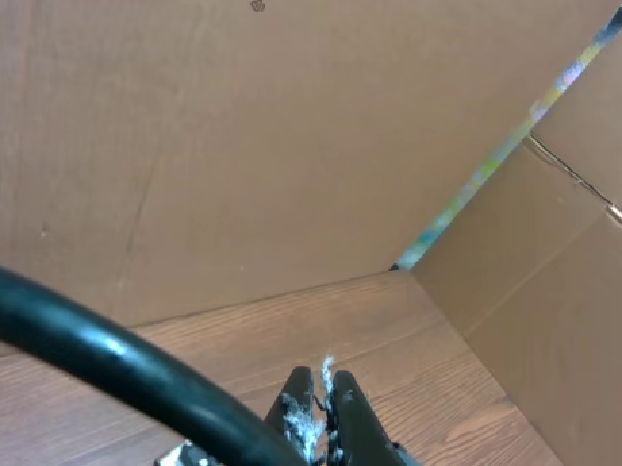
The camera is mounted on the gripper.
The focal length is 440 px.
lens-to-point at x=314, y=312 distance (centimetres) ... 90.1
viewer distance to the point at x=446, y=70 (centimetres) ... 63.4
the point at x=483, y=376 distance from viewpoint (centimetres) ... 98.8
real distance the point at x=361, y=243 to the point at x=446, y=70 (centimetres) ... 39.5
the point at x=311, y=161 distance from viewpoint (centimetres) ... 63.1
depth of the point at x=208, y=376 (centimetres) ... 69.9
